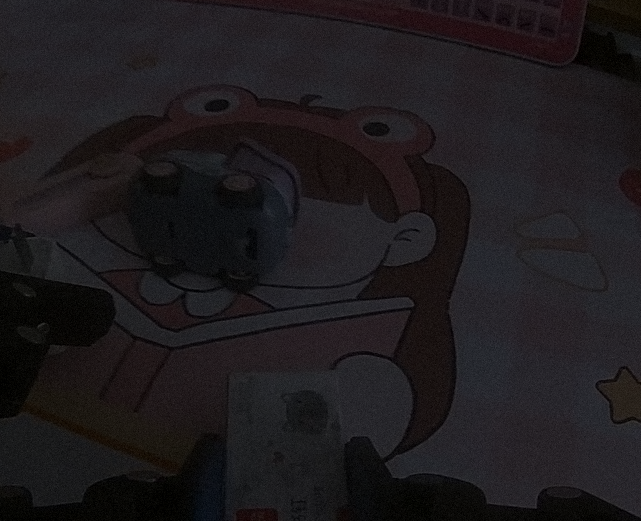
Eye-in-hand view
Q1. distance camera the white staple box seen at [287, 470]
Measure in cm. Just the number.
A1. 13.6

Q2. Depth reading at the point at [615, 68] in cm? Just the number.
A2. 40.3

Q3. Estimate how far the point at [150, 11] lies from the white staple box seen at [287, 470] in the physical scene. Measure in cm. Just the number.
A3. 40.2

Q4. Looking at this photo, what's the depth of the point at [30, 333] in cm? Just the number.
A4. 12.4

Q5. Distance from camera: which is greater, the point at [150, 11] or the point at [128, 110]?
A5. point at [150, 11]

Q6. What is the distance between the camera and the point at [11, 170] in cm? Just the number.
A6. 28.7

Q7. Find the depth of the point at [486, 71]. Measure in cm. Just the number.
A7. 37.5

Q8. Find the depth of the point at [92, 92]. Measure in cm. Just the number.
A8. 34.5

